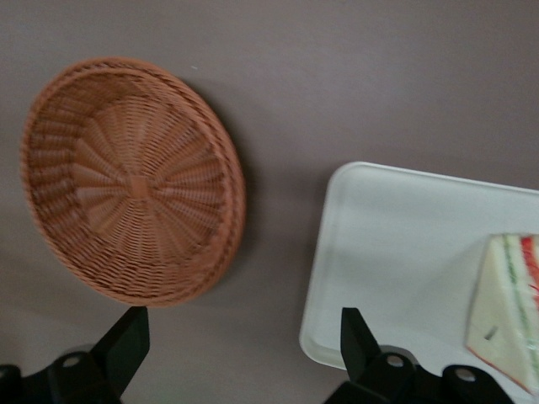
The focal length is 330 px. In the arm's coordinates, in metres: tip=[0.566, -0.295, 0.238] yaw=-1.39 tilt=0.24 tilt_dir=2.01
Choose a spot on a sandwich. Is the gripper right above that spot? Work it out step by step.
Sandwich: at (506, 311)
Spot straight below the gripper: (306, 206)
Offset right in the image ~ 0.225 m
Offset up in the image ~ -0.110 m
Image right, in the arm's axes = (cos(yaw), sin(yaw)) = (cos(-1.39), sin(-1.39)) = (0.180, -0.984)
Image up, in the arm's axes = (-sin(yaw), cos(yaw)) = (0.984, 0.180)
Move = offset right * image right + offset up * image up = 0.225 * (0.180, -0.984) + (-0.110) * (0.984, 0.180) = (-0.068, -0.241) m
New position = tip + move = (0.566, -0.295) + (-0.068, -0.241) = (0.498, -0.536) m
Length of the move = sqrt((-0.068)**2 + (-0.241)**2) = 0.250 m
Lined up (within 0.02 m)? 0.250 >= 0.02, so no
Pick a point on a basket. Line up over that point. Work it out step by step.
Basket: at (127, 181)
Spot straight below the gripper: (306, 206)
Offset right in the image ~ -0.232 m
Offset up in the image ~ 0.026 m
Image right, in the arm's axes = (cos(yaw), sin(yaw)) = (cos(-1.39), sin(-1.39)) = (0.180, -0.984)
Image up, in the arm's axes = (-sin(yaw), cos(yaw)) = (0.984, 0.180)
Move = offset right * image right + offset up * image up = -0.232 * (0.180, -0.984) + 0.026 * (0.984, 0.180) = (-0.016, 0.233) m
New position = tip + move = (0.566, -0.295) + (-0.016, 0.233) = (0.550, -0.062) m
Length of the move = sqrt((-0.016)**2 + 0.233**2) = 0.234 m
Already lined up (within 0.02 m)? 0.234 >= 0.02, so no
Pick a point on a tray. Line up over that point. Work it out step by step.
Tray: at (371, 253)
Spot straight below the gripper: (306, 206)
Offset right in the image ~ 0.077 m
Offset up in the image ~ -0.055 m
Image right, in the arm's axes = (cos(yaw), sin(yaw)) = (cos(-1.39), sin(-1.39)) = (0.180, -0.984)
Image up, in the arm's axes = (-sin(yaw), cos(yaw)) = (0.984, 0.180)
Move = offset right * image right + offset up * image up = 0.077 * (0.180, -0.984) + (-0.055) * (0.984, 0.180) = (-0.040, -0.086) m
New position = tip + move = (0.566, -0.295) + (-0.040, -0.086) = (0.526, -0.381) m
Length of the move = sqrt((-0.040)**2 + (-0.086)**2) = 0.095 m
Already lined up (within 0.02 m)? 0.095 >= 0.02, so no
